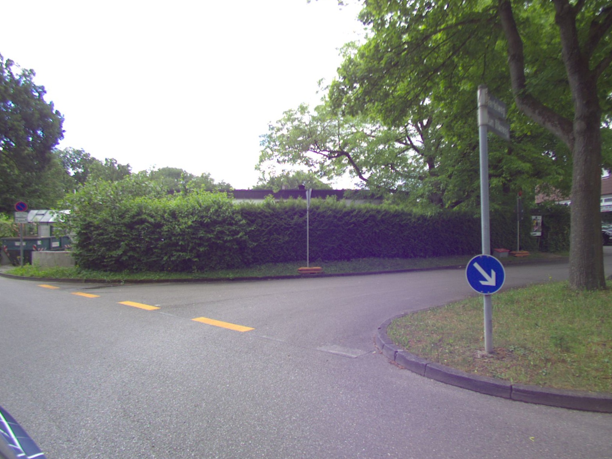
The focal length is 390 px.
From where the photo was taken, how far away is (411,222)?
16921mm

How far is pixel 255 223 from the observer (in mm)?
14501

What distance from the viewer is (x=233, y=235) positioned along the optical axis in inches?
551

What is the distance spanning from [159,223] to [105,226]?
7.15 ft

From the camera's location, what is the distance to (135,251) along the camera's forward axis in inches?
550

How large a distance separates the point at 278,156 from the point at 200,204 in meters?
11.0

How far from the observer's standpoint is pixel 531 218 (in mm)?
19268

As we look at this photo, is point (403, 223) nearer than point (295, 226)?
No

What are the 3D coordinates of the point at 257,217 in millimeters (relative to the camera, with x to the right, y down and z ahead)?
(-1782, -422, 14490)

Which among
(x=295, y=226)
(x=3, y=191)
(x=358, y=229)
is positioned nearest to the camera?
(x=295, y=226)

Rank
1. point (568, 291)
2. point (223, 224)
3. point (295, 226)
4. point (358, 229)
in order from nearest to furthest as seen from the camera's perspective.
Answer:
point (568, 291), point (223, 224), point (295, 226), point (358, 229)

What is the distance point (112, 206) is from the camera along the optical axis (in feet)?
48.1

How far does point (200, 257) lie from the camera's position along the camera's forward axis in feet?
45.5

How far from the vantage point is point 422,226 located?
17067 mm

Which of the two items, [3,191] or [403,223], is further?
[3,191]

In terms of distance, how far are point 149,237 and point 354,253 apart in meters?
7.85

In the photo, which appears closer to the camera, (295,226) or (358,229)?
(295,226)

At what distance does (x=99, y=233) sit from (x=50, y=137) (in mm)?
28554

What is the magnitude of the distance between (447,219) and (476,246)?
2218 mm

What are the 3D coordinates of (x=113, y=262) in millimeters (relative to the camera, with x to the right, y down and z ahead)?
(-6832, 1160, 14031)

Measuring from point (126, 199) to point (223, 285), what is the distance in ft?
18.2

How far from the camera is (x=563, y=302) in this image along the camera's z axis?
6289 mm

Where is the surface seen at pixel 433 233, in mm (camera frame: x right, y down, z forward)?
(5691, 182, 17331)
